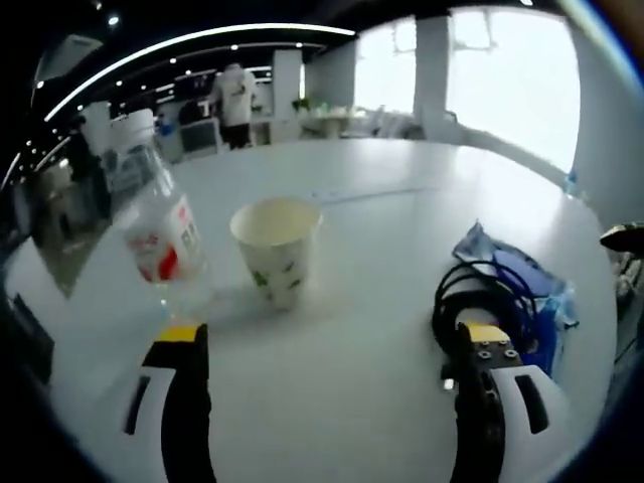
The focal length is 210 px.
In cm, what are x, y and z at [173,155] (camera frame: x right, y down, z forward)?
(-224.0, -115.7, 227.8)

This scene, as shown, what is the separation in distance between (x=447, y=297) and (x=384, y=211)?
0.181 meters

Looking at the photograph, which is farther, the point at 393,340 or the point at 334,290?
the point at 334,290

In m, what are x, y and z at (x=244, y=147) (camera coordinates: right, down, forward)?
(-0.994, -1.025, 2.164)

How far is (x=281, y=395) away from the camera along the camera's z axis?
0.115 meters

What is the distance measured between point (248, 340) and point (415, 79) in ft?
11.175

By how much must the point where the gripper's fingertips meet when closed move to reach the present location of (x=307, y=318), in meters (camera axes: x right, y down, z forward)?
(-0.017, 0.020, 0.049)

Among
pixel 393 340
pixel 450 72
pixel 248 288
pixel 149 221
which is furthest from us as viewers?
pixel 450 72

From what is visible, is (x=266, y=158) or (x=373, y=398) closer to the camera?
(x=373, y=398)

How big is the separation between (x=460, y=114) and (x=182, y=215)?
282.7 cm

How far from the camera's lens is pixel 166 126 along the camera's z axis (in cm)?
206.6

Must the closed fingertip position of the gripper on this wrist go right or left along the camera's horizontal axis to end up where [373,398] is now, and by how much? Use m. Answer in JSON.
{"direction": "right", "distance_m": 0.033}

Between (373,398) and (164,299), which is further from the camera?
(164,299)

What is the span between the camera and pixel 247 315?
171mm

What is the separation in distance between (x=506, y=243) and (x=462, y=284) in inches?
6.70

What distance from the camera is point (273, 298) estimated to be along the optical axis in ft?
0.552

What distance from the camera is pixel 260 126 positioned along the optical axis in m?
2.517

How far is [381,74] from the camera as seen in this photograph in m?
2.895

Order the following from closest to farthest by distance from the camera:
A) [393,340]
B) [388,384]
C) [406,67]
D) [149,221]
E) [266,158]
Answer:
[149,221] < [388,384] < [393,340] < [266,158] < [406,67]

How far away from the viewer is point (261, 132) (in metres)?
2.573

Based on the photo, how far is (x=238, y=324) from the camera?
16.2 centimetres

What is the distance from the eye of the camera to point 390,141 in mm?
949

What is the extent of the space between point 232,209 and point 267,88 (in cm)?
571.6

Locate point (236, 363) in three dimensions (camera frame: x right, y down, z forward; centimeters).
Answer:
(-7.2, 9.8, 13.2)

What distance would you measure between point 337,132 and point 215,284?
3.316 m

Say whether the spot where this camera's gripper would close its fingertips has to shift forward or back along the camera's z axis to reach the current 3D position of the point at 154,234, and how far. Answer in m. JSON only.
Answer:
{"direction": "back", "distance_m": 0.024}

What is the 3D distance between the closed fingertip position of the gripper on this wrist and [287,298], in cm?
5.6
